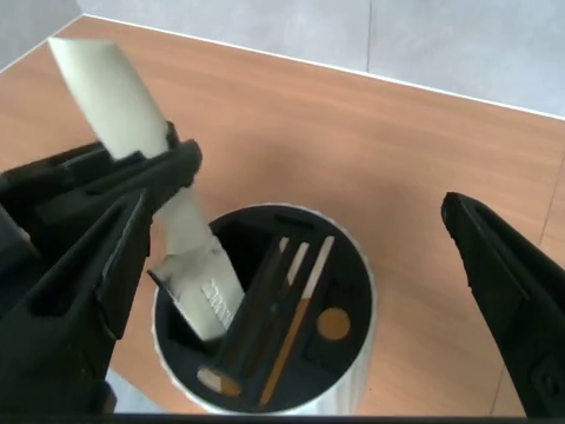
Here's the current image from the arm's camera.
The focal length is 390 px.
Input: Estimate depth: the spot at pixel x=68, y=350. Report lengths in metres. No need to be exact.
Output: around 0.07 m
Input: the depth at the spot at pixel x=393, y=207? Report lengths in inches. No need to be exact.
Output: around 20 in
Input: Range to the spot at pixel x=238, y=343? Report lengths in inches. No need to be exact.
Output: around 9 in
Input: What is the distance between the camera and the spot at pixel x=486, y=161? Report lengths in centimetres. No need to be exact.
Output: around 52 cm
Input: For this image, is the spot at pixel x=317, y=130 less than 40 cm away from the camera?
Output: no
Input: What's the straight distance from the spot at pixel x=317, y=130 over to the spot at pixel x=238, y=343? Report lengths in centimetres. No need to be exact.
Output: around 43 cm
